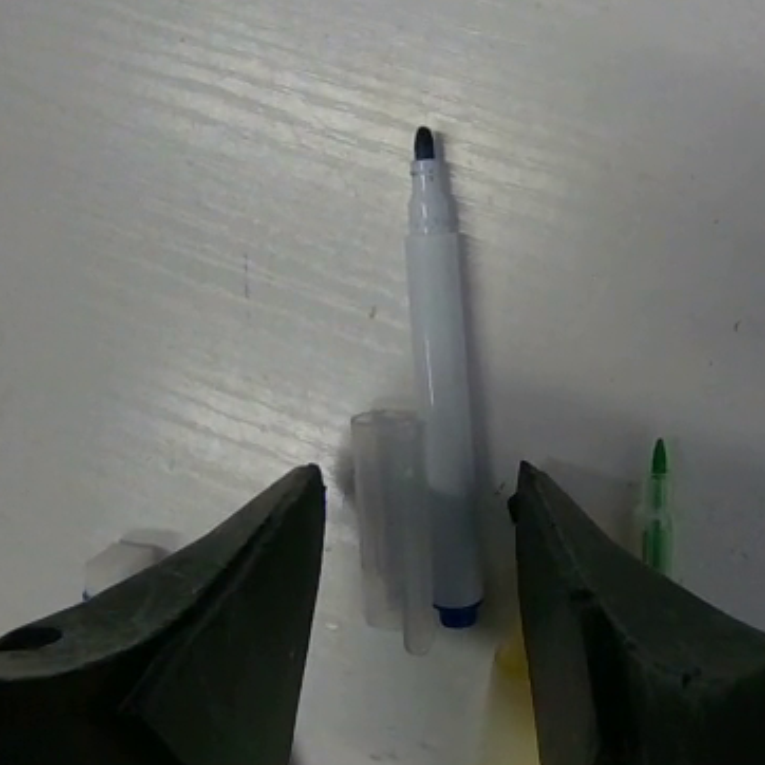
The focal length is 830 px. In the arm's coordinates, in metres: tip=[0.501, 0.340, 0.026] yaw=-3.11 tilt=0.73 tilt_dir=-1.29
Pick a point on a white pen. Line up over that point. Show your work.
White pen: pixel (442, 370)
Where the gripper would land: (421, 484)
Offset right in the image: about 0.005 m
Offset up in the image: about 0.022 m
Image right, in the arm's axes = (cos(yaw), sin(yaw)) = (cos(-3.11), sin(-3.11)) = (-1.000, -0.032)
Image up, in the arm's axes = (-sin(yaw), cos(yaw)) = (0.032, -1.000)
Move = offset right * image right + offset up * image up = 0.005 * (-1.000, -0.032) + 0.022 * (0.032, -1.000) = (-0.004, -0.022) m
New position = tip + move = (0.501, 0.340) + (-0.004, -0.022) = (0.497, 0.318) m
Distance to move = sqrt((-0.004)^2 + (-0.022)^2) = 0.022 m
Lined up before moving (within 0.02 m)? 0.022 >= 0.02, so no
